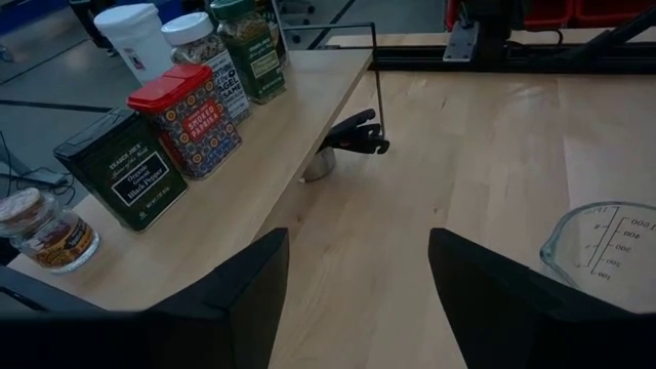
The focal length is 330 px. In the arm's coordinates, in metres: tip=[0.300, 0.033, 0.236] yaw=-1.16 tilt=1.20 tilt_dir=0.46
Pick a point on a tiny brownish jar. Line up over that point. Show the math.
Tiny brownish jar: pixel (43, 228)
Going straight down, the gripper lands: below the picture
Gap right in the picture ≈ -0.226 m
Gap up in the picture ≈ 0.087 m
Picture right, in the arm's axes = (cos(yaw), sin(yaw)) = (cos(-1.16), sin(-1.16)) = (0.399, -0.917)
Picture up, in the arm's axes = (-sin(yaw), cos(yaw)) = (0.917, 0.399)
Move = gap right * picture right + gap up * picture up = -0.226 * (0.399, -0.917) + 0.087 * (0.917, 0.399) = (-0.010, 0.242) m
Target = tip + move = (0.300, 0.033) + (-0.010, 0.242) = (0.290, 0.275) m
Length of the move = sqrt((-0.010)^2 + 0.242^2) = 0.242 m
Already lined up (within 0.02 m)? 0.242 >= 0.02, so no
